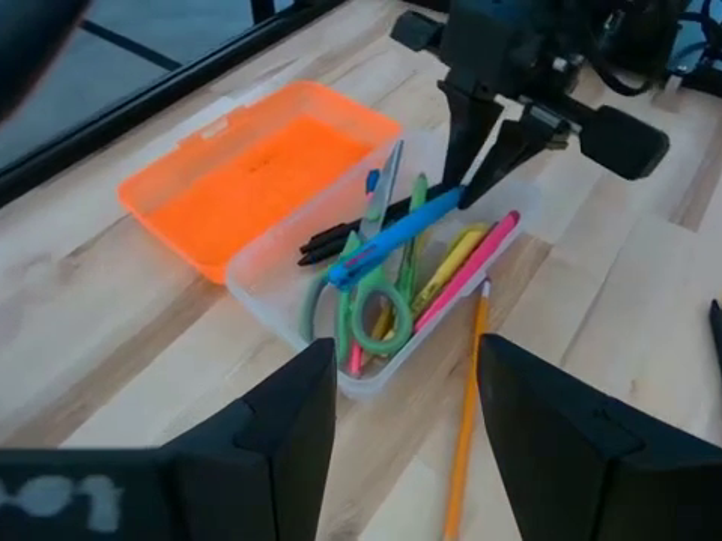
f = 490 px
Estimate the distance between the fingertips and the pencil at (462, 450). Use cm. No need to be exact. -> 20
Based on this wrist cam shot, is the pink pen at (506, 226) left of where the TCP is now? -> no
what's the forward distance to the pink pen at (506, 226) from the fingertips along the gripper's axis
Use cm. No need to be exact. -> 26
gap between jaw tips and the scissors at (375, 287), in cm? No need to be exact. -> 21
